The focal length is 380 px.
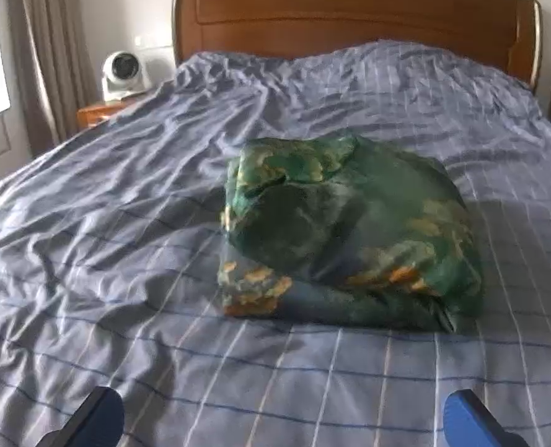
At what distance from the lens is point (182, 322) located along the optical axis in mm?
361

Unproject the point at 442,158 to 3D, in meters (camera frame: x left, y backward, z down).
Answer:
(-0.361, -0.782, -0.152)

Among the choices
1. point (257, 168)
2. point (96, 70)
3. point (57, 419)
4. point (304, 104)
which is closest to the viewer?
point (57, 419)

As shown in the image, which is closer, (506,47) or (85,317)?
(85,317)

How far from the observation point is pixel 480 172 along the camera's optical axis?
0.71 meters

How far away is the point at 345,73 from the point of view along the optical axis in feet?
4.65

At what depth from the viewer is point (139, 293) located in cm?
38.9

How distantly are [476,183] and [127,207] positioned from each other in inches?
23.91

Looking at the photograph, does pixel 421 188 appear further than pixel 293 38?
No

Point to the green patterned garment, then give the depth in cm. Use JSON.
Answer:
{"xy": [347, 233], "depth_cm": 31.3}

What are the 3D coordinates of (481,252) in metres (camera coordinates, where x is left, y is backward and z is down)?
(-0.256, -0.431, 0.028)

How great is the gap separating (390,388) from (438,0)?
1810mm

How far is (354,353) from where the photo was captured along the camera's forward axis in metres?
0.30

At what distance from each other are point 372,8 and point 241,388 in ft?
5.84

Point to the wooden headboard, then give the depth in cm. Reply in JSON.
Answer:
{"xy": [354, 9], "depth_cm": 157.9}

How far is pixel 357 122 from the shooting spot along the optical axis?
102.1cm

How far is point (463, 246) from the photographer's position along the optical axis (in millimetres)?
310

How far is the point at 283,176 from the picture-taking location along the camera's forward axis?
0.35 m

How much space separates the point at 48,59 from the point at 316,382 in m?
2.33
